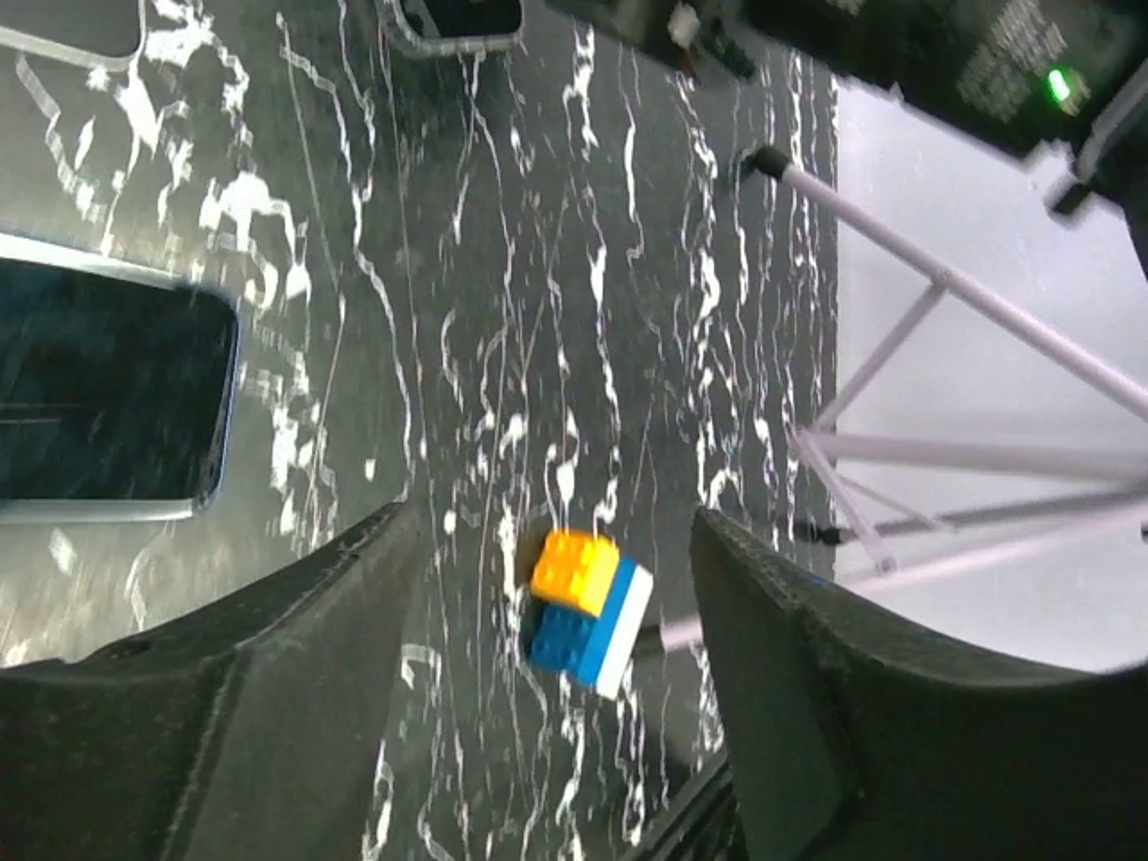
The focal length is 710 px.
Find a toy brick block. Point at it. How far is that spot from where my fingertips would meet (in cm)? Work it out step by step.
Where the fingertips would meet: pixel (552, 522), depth ≈ 14.9 cm
Toy brick block: pixel (576, 565), depth ≈ 33.7 cm
Ahead = object depth - fingertip depth = 33.7 - 14.9 = 18.8 cm
Right of the fingertips ≈ 0.9 cm
Down from the fingertips ≈ 4.4 cm
Total distance = sqrt(ahead^2 + right^2 + down^2) = sqrt(18.8^2 + 0.9^2 + 4.4^2) = 19.3 cm
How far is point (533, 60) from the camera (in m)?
0.322
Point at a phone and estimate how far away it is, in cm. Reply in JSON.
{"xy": [424, 27], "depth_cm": 26.1}
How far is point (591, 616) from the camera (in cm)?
34.1
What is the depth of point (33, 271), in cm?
17.8
